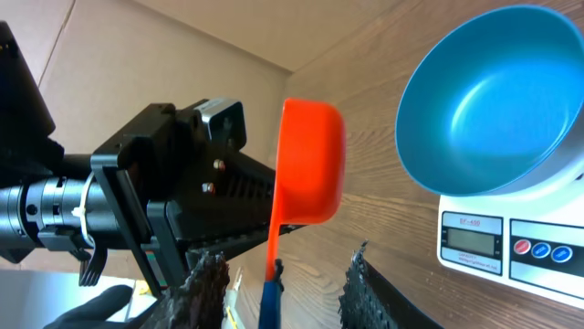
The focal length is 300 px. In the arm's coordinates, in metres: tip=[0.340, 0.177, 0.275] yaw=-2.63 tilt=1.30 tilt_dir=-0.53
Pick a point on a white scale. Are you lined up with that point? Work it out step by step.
White scale: at (512, 234)
Where the gripper would land, going straight down: (289, 272)
Offset right in the image ~ -0.046 m, ignoring height (the point only appears right of the landing spot because of the viewpoint)
Offset up in the image ~ 0.071 m
Image right, in the arm's axes = (cos(yaw), sin(yaw)) = (cos(-2.63), sin(-2.63)) = (-0.872, -0.490)
Image up, in the arm's axes = (-sin(yaw), cos(yaw)) = (0.490, -0.872)
Move = offset right * image right + offset up * image up = -0.046 * (-0.872, -0.490) + 0.071 * (0.490, -0.872) = (0.075, -0.039) m
New position = tip + move = (0.340, 0.177) + (0.075, -0.039) = (0.415, 0.138) m
Length of the move = sqrt(0.075**2 + (-0.039)**2) = 0.085 m
Lined up (within 0.02 m)? 0.085 >= 0.02, so no
